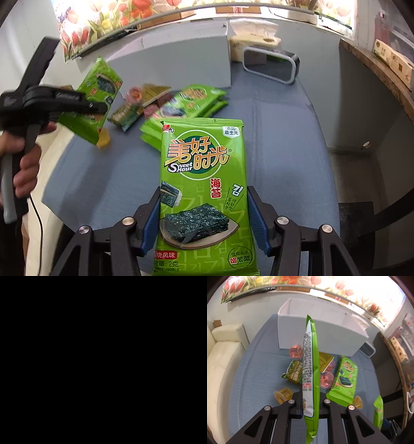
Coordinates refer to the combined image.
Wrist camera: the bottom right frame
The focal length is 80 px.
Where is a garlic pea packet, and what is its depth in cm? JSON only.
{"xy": [295, 372], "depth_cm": 19.3}
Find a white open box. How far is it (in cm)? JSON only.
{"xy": [323, 332], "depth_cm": 19.8}
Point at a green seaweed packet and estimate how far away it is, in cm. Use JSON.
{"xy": [311, 366], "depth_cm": 7.4}
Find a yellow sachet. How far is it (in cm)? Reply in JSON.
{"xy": [325, 360], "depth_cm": 21.6}
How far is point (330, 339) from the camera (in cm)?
21.8
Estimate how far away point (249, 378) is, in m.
0.170
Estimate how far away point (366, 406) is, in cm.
20.2
